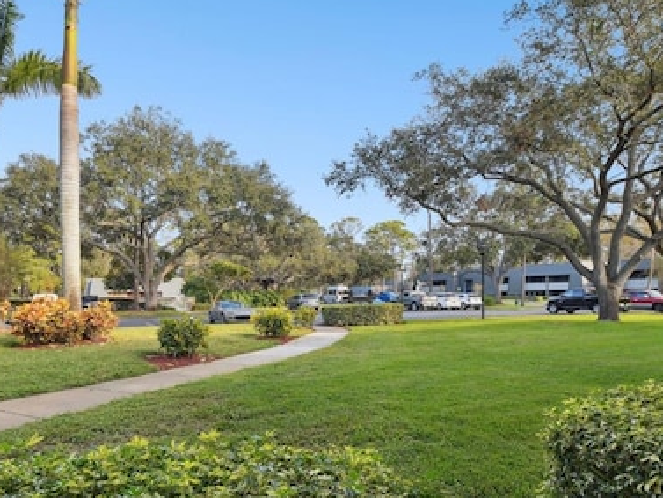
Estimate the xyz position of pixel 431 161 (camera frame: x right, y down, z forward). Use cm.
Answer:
(353, -309, 2080)

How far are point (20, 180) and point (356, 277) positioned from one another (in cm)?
3936

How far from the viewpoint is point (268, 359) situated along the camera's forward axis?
11.1 m

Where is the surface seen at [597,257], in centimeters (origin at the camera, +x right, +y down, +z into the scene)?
(1034, 44, 2288)

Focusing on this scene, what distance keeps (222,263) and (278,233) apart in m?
6.64

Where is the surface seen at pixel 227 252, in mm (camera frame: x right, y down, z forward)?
(-7115, 306, 37356)

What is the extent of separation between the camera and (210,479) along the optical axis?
2.10 meters

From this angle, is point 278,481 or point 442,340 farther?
point 442,340

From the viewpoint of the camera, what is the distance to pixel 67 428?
5340 mm

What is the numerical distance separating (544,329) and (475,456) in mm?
14456

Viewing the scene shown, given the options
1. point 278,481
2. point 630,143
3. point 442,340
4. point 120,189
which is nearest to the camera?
point 278,481

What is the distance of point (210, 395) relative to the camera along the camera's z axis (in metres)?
6.94

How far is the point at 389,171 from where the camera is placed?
71.0 ft

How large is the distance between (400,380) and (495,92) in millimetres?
14763

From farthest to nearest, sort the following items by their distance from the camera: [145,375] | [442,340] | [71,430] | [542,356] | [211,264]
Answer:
[211,264] → [442,340] → [542,356] → [145,375] → [71,430]

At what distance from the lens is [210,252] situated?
37536 mm

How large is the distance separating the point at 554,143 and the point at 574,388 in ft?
47.3

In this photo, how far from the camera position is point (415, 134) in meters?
21.3

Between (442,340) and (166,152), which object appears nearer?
(442,340)

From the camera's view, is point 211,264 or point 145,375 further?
point 211,264

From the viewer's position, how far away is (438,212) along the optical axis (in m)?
22.6

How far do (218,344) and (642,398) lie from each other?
1097 centimetres

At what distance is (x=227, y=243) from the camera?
35891 millimetres
